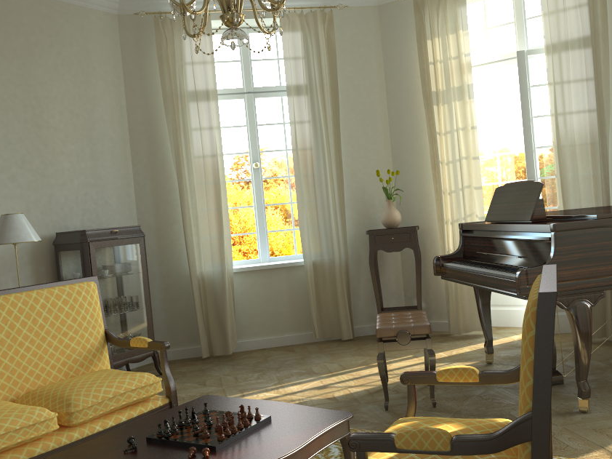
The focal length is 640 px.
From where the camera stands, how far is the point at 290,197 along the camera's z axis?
278 inches

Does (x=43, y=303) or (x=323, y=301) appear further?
(x=323, y=301)

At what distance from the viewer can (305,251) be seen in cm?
657

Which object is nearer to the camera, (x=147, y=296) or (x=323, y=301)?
(x=147, y=296)

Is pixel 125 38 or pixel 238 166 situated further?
pixel 238 166

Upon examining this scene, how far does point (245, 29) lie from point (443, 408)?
4.58 metres

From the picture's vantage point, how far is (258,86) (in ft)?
23.0

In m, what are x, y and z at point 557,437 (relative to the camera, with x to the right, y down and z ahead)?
(1.38, 1.14, 3.49)

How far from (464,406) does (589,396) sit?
773 millimetres

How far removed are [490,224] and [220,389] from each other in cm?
250

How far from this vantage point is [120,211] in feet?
20.9

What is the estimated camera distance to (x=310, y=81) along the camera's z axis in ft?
21.5

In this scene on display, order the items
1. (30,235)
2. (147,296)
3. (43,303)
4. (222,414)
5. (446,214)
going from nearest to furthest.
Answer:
(222,414) → (43,303) → (30,235) → (147,296) → (446,214)

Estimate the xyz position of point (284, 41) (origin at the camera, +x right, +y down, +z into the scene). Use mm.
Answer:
(-216, -1909, 6536)

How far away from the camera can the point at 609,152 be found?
220 inches

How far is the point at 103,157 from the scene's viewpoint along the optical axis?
6.25 metres

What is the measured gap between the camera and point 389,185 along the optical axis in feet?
22.6

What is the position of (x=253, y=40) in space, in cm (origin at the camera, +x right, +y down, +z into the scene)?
(-57, -204, 698)

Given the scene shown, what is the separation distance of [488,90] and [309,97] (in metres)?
1.83

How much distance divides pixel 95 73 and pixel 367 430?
430 centimetres

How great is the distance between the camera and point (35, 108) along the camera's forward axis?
18.8 feet

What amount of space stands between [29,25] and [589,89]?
4.91 meters

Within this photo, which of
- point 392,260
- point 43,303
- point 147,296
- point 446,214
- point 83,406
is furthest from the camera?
point 392,260
